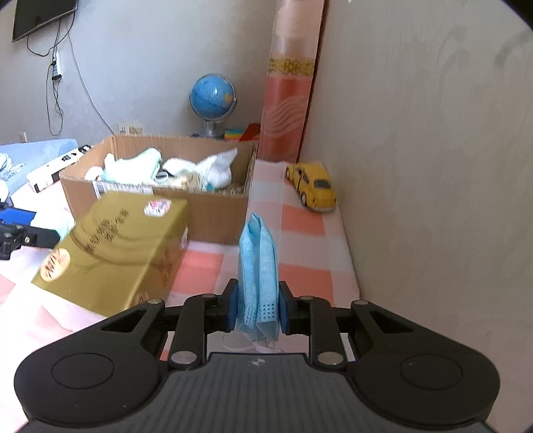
Input: how wide the yellow toy car is?
Output: Looks like 5.1 cm.
Input: Tell me how far into the scene the blue mask near (258, 260) sits, measured from the camera.
Output: Close to 13.5 cm.
Input: Checking: how far is the box near (119, 257) from my camera right now?
Output: Its depth is about 15.4 cm.
